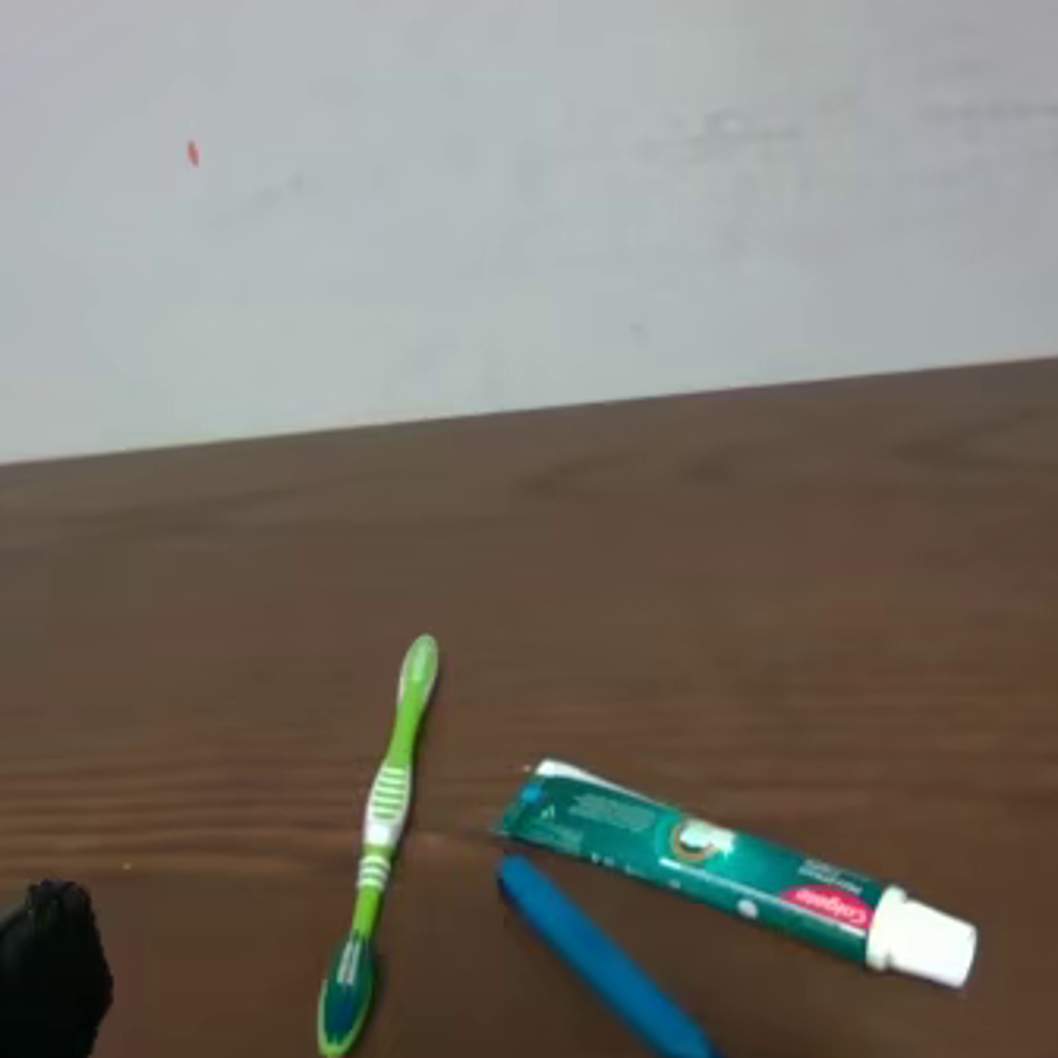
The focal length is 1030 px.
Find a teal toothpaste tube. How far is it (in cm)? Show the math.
Position in the image: (577, 813)
Opposite edges: (521, 794), (971, 958)
Apparent size = sqrt((971 - 521)^2 + (958 - 794)^2) = 479 px
Actual size: about 13.9 cm
Distance = focal length * actual size / apparent size = 1030 * 13.9 / 479 = 29.9 cm
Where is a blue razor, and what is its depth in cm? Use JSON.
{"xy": [565, 927], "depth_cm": 27.9}
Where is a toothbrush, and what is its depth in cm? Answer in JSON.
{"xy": [347, 987], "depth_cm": 27.4}
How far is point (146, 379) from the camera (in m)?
0.600
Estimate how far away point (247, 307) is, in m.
0.578
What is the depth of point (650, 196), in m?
0.545
